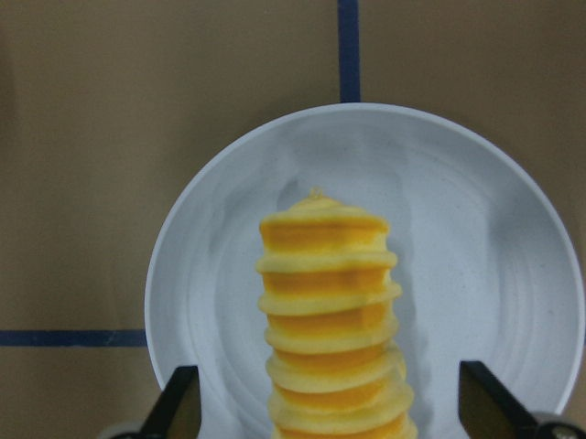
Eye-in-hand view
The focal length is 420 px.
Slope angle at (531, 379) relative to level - 42°
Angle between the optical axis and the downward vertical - 11°
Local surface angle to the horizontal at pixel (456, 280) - 1°
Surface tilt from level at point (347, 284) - 17°
